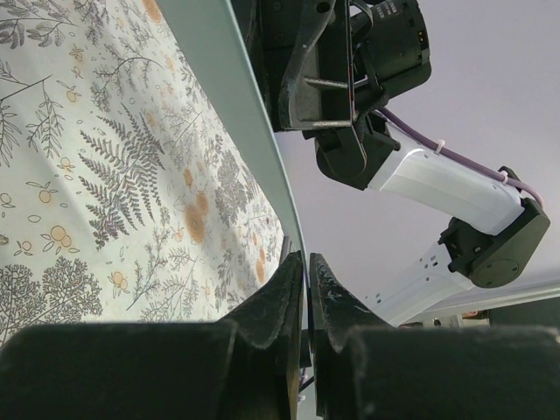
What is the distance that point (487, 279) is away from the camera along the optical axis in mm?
446

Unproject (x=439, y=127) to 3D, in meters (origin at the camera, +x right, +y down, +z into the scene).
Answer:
(0.327, -0.169, 0.744)

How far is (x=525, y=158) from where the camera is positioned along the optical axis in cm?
74.4

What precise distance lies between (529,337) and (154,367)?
33 millimetres

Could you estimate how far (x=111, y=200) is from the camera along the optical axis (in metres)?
0.306

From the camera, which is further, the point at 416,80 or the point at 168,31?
the point at 168,31

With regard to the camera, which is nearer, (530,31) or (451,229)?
(451,229)

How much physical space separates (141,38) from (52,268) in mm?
283

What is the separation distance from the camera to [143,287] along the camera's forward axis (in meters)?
0.319

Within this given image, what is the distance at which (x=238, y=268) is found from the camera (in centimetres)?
54.1

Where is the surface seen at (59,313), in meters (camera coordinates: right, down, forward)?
(-0.132, 0.062, 0.235)

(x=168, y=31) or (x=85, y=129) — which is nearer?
(x=85, y=129)

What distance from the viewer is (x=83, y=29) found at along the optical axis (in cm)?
32.5

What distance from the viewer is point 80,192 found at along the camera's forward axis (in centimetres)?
27.5

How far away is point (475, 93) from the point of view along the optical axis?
27.80 inches

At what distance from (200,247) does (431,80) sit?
553 mm

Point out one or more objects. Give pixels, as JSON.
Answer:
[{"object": "envelope", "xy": [242, 97]}]

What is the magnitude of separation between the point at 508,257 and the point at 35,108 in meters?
0.471
